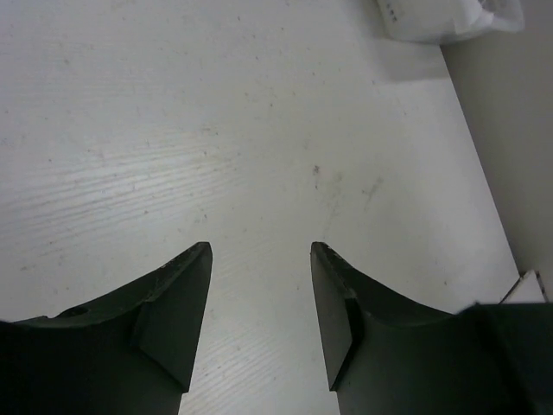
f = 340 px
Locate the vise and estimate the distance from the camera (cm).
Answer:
No vise in view, so I can't say.
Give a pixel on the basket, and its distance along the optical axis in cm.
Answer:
(432,22), 41.2 centimeters
